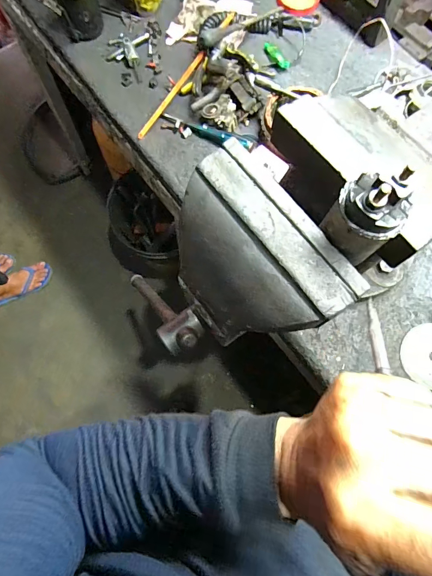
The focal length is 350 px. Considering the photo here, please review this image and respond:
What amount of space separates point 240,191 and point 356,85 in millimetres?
519

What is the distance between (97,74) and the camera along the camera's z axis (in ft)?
2.301

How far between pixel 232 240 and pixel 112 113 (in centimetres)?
50.1

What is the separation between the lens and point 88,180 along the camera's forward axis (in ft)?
4.669

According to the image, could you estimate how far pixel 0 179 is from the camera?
140.7 cm

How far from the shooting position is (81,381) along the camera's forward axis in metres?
1.302

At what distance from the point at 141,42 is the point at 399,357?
76.1 centimetres

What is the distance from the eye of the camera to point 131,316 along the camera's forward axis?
1.334 meters

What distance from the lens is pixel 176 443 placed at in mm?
267

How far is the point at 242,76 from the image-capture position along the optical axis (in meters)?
0.662

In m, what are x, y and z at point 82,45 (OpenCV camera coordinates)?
(-0.279, -0.507, 0.730)

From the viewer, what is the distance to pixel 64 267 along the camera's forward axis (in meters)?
1.349

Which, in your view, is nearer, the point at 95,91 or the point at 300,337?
the point at 300,337

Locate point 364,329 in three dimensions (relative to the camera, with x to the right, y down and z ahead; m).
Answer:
(0.235, 0.066, 0.566)

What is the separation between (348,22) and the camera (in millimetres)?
715

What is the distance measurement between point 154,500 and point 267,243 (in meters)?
0.226

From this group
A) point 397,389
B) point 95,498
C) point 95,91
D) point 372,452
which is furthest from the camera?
point 95,91

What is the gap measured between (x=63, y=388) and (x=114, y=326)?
0.282 m

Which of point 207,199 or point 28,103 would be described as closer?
point 207,199

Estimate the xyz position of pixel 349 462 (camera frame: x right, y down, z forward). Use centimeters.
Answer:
(6.3, 8.2, 16.8)

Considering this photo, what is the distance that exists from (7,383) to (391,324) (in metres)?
1.196

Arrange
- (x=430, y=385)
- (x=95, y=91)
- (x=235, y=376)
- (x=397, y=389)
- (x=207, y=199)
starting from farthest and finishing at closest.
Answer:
1. (x=235, y=376)
2. (x=95, y=91)
3. (x=430, y=385)
4. (x=207, y=199)
5. (x=397, y=389)

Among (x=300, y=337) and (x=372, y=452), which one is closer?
(x=372, y=452)
